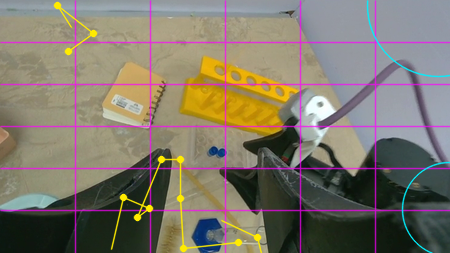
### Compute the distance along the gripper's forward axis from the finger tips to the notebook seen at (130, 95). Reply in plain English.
Only counting the approach direction, the notebook seen at (130, 95) is forward of the fingertip plane by 0.243m.

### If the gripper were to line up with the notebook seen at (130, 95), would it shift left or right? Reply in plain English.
To bring the tool in line with the notebook seen at (130, 95), nudge it left.

